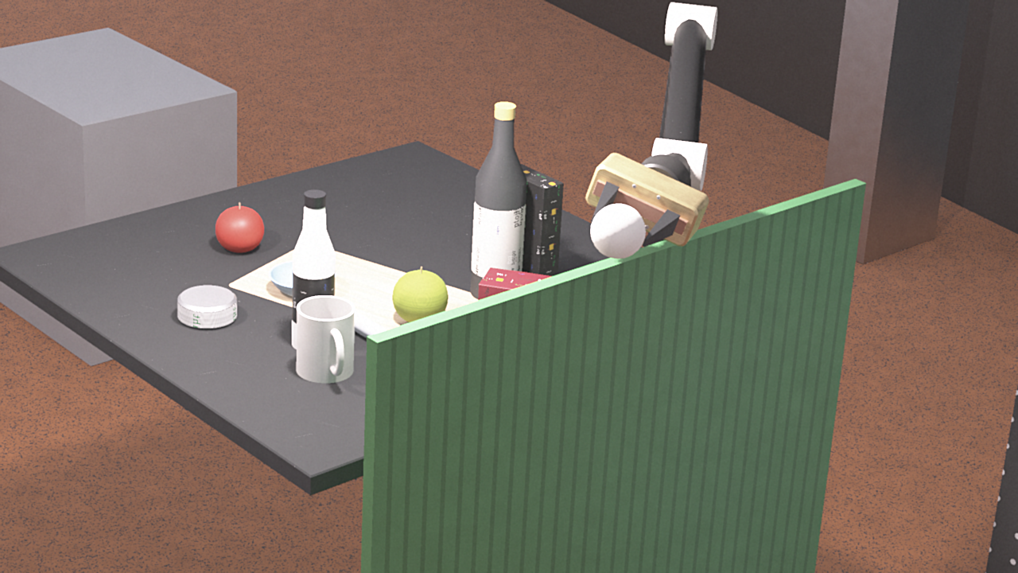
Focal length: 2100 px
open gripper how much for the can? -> 0.08 m
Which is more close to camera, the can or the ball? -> the ball
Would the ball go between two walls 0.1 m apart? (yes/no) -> yes
